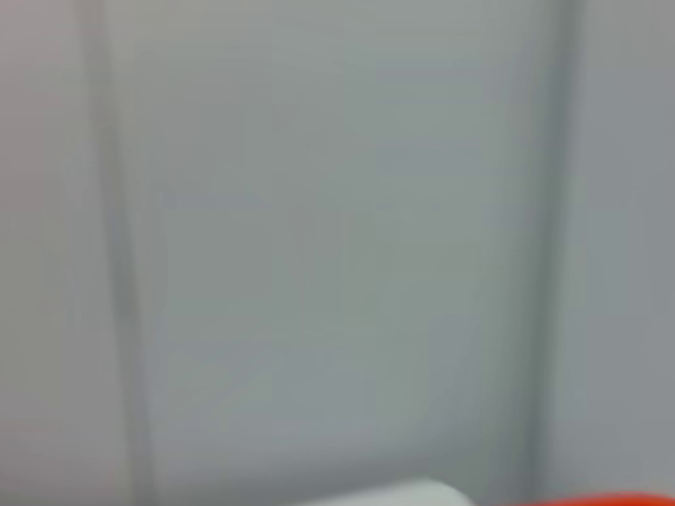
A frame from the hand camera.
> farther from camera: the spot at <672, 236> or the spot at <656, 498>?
the spot at <672, 236>
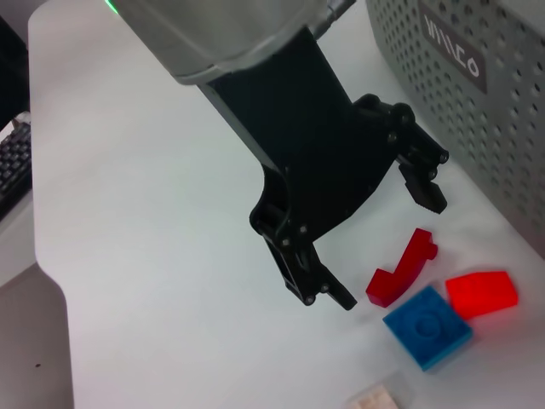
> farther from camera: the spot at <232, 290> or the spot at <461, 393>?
the spot at <232, 290>
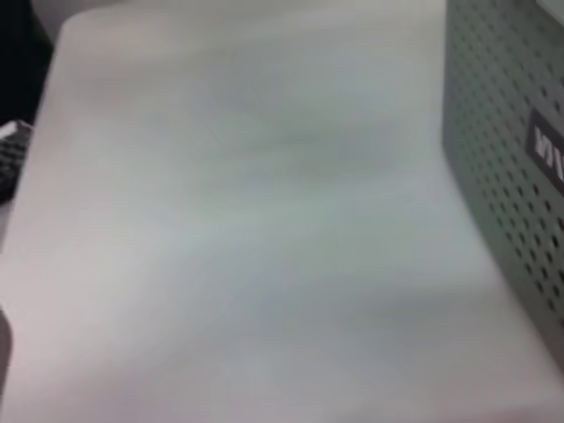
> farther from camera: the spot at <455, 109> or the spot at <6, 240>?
the spot at <6, 240>
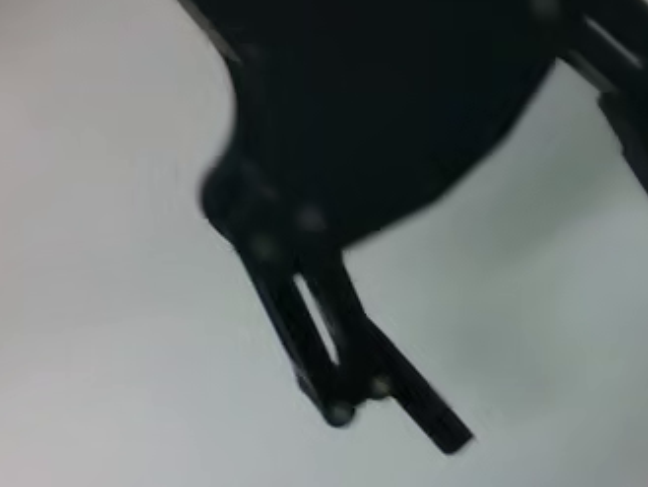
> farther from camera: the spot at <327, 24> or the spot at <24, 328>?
the spot at <24, 328>
